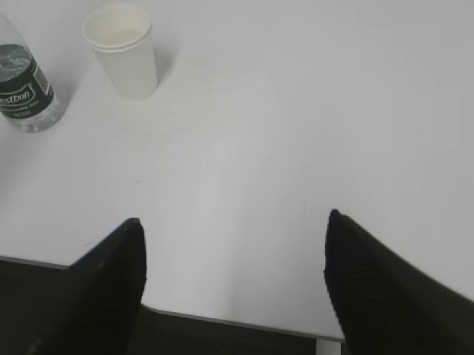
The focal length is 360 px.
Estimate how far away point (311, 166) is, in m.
0.404
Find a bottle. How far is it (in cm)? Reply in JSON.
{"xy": [24, 89], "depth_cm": 38.2}
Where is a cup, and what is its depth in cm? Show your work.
Pixel: (124, 50)
Edge pixels: (101, 65), (151, 35)
Size in pixels = √((151 − 101)² + (65 − 35)²) = 58 px
Real size ≈ 6.5 cm
Depth = focal length × real size ÷ size in pixels = 360 × 6.5 ÷ 58 = 40.3 cm
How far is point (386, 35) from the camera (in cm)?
53.0
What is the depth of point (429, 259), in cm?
34.5
